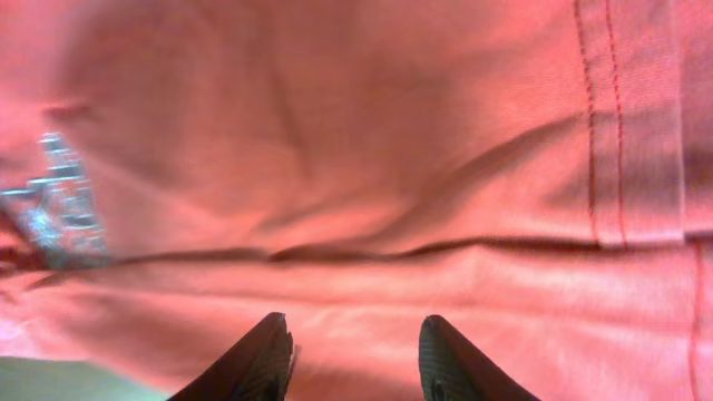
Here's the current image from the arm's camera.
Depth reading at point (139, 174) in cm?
Roughly 22.7 centimetres.
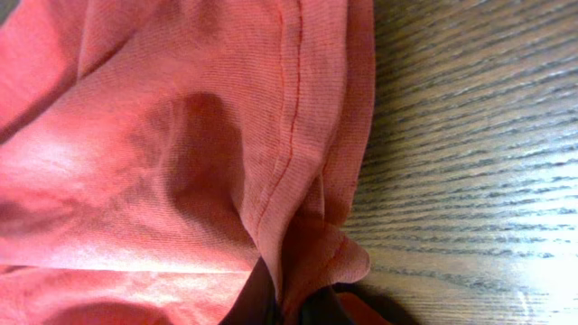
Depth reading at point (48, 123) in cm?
Roughly 12.9 centimetres.
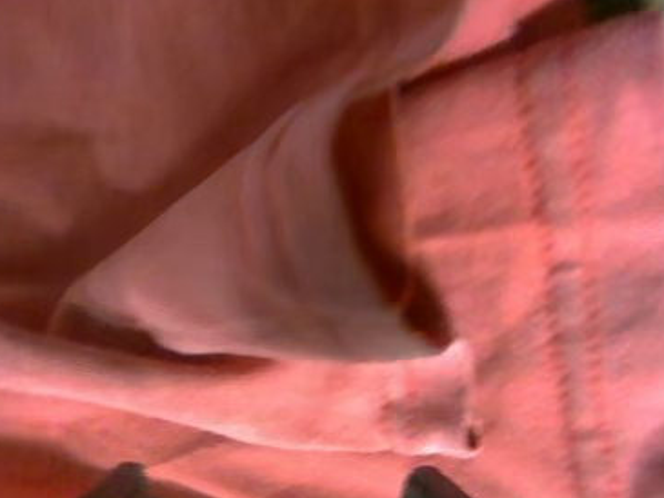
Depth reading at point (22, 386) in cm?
Roughly 14.6 centimetres.
